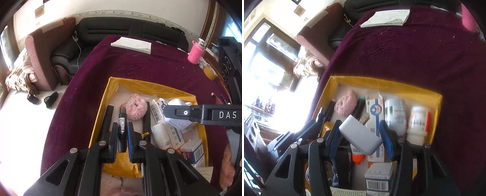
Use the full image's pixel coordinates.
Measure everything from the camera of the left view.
The pink fluffy ball at (136, 108) and the black marker at (122, 128): distance?
(A) 6 cm (B) 13 cm (C) 3 cm (D) 25 cm
=> (A)
Depth estimate for the black sofa at (128, 30), please.
(A) 102 cm (B) 210 cm
=> (A)
Is the camera closer to the spot at (65, 102) than to the black marker at (122, 128)?
(A) Yes (B) No
=> (B)
How much distance separates the camera from the folded white paper at (131, 45)?
(A) 20 cm (B) 10 cm (C) 39 cm
=> (C)
Q: distance between the yellow-walled tray at (136, 84) and the black sofa at (128, 30)?
(A) 248 cm (B) 67 cm (C) 128 cm (D) 35 cm
=> (C)
Give me the range from the camera to the yellow-walled tray at (136, 84).
(A) 19 cm (B) 9 cm (C) 41 cm (D) 4 cm
=> (A)
Report the depth value at the pink fluffy ball at (136, 108).
(A) 8 cm (B) 16 cm (C) 4 cm
=> (B)
